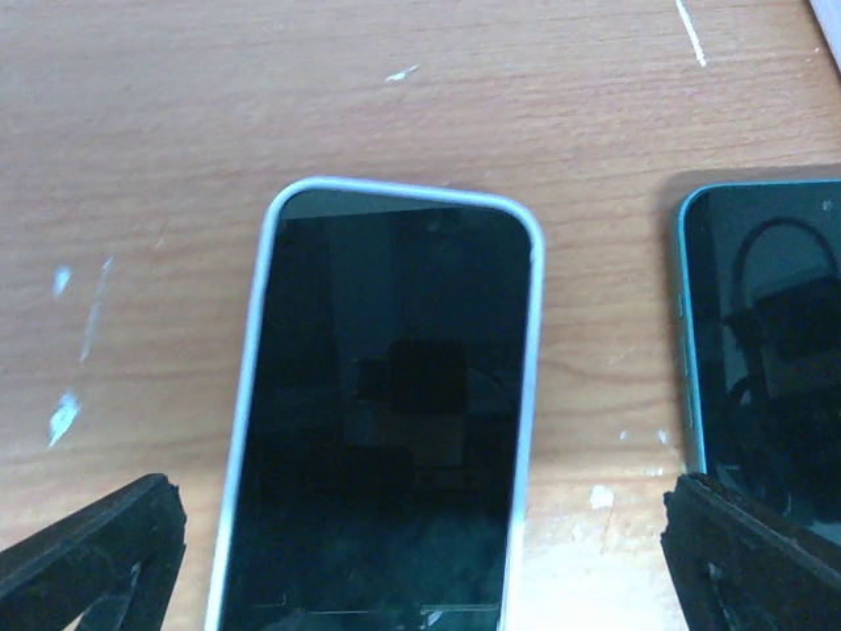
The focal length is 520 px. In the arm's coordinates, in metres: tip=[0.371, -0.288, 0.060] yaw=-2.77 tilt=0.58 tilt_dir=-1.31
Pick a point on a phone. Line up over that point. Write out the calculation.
Phone: at (375, 498)
Where the gripper would land: (412, 472)
Offset right in the image ≈ -0.009 m
Offset up in the image ≈ -0.006 m
Image right, in the arm's axes = (cos(yaw), sin(yaw)) = (cos(-2.77), sin(-2.77)) = (-0.932, -0.363)
Image up, in the arm's axes = (-sin(yaw), cos(yaw)) = (0.363, -0.932)
Move = offset right * image right + offset up * image up = -0.009 * (-0.932, -0.363) + (-0.006) * (0.363, -0.932) = (0.006, 0.009) m
Target = tip + move = (0.371, -0.288) + (0.006, 0.009) = (0.377, -0.279) m
Length of the move = sqrt(0.006^2 + 0.009^2) = 0.011 m
Lined up before the move (within 0.02 m)? 0.011 < 0.02, so yes
